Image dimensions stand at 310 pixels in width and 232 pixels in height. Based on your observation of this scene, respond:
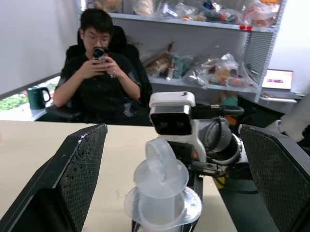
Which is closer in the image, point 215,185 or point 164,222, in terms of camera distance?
point 164,222

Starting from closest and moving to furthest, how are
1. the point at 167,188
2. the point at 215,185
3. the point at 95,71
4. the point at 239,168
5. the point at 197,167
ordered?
the point at 167,188
the point at 197,167
the point at 239,168
the point at 215,185
the point at 95,71

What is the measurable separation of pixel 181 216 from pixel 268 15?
1.594 m

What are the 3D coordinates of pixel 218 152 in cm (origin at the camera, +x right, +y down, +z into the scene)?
(11.1, 6.1, 33.1)

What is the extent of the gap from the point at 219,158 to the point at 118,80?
0.783 meters

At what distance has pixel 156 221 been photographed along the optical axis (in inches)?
6.29

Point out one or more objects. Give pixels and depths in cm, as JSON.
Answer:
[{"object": "seated person", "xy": [99, 72], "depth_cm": 91.6}]

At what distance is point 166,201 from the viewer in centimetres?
15.6

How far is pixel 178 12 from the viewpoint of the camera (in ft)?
4.319

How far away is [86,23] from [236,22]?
1.026 metres

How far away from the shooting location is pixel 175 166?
16.7 cm

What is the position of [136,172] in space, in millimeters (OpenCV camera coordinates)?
(-17, 50, 172)

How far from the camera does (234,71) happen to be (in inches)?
58.45

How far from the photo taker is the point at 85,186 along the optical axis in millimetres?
74

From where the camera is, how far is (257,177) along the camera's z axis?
0.287 ft

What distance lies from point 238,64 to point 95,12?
1.180 metres

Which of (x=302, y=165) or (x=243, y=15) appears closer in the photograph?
(x=302, y=165)

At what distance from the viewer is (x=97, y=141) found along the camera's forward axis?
90mm
